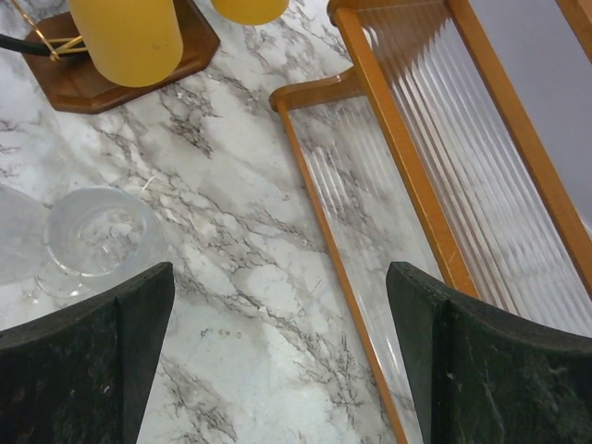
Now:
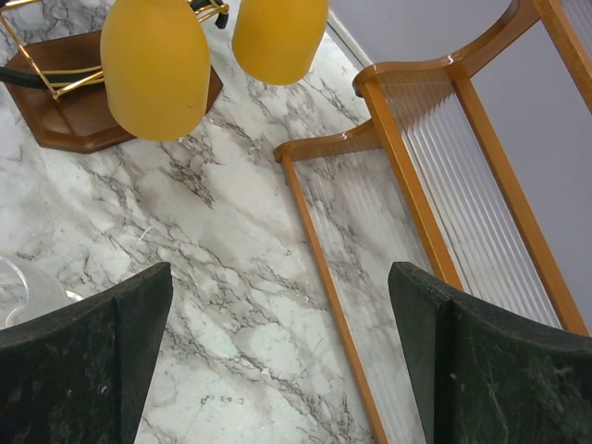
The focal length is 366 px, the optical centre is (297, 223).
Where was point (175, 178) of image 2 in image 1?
[175, 132]
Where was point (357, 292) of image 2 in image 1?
[359, 235]
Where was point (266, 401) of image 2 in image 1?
[264, 337]
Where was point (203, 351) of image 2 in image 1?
[203, 289]
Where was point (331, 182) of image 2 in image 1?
[332, 128]
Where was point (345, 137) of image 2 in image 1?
[340, 79]
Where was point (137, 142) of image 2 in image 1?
[140, 101]
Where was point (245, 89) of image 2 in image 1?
[243, 42]
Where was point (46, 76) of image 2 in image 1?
[51, 43]
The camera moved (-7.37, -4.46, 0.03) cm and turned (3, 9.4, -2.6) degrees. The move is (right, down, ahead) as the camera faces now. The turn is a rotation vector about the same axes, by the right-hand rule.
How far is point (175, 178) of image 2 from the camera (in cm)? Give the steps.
Same point in image 1: (175, 132)
Lens distortion: small
With the camera's turn undone = (175, 132) rotated by (-3, -9.4, 2.6) degrees = (110, 139)
Shift in x = 110 - 175 = -65 px
Pixels from centre = 110 - 297 = -187 px
Depth = (focal length * move right - pixels from centre * move ahead) / shift = (366 * (-7.37) - (-187) * 0.03) / (-65) = (-2697.42 - (-5.61)) / (-65) = -2691.81 / (-65) = 41.4 cm
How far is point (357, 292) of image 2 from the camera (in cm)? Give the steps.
Same point in image 1: (359, 235)
Lens distortion: small
With the camera's turn undone = (359, 235) rotated by (-3, -9.4, 2.6) degrees = (297, 255)
Shift in x = 297 - 357 = -60 px
Pixels from centre = 297 - 297 = 0 px
Depth = (focal length * move right - pixels from centre * move ahead) / shift = (366 * (-7.37) - 0 * 0.03) / (-60) = (-2697.42 - 0) / (-60) = -2697.42 / (-60) = 45.0 cm
